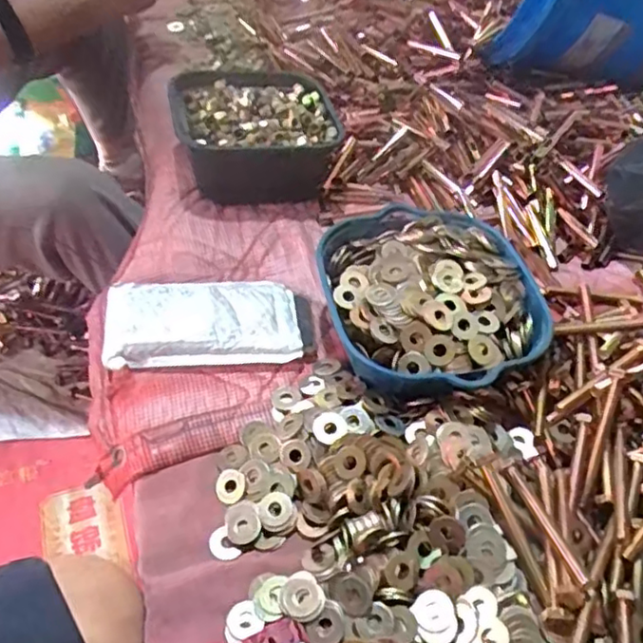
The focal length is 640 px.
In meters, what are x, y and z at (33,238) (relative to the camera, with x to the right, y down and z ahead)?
(-0.341, -0.098, 0.768)

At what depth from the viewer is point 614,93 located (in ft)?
2.650

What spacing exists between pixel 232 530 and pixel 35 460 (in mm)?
627

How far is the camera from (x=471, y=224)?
2.016 ft

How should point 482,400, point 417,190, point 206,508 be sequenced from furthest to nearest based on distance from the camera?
1. point 417,190
2. point 482,400
3. point 206,508

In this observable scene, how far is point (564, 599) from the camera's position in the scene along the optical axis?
381 millimetres

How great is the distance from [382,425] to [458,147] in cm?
41.2

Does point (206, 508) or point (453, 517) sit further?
point (206, 508)

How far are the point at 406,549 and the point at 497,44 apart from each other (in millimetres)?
653

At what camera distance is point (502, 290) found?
1.785 feet

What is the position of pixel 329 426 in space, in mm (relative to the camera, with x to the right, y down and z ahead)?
(6, 80, 481)

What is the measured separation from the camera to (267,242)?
64.4cm

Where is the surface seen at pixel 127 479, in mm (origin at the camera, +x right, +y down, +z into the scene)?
(-146, 119, 484)

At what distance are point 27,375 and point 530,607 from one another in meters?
0.908

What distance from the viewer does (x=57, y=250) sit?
78.4cm

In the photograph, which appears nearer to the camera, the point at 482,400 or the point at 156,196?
the point at 482,400

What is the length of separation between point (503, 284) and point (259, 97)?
33.2 cm

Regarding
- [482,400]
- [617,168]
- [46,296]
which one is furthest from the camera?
[46,296]

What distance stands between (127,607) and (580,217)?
0.599 m

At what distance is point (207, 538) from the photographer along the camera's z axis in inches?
18.15

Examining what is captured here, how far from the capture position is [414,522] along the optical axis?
1.440 ft

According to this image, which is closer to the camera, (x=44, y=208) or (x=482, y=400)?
(x=482, y=400)

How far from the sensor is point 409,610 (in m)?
0.411
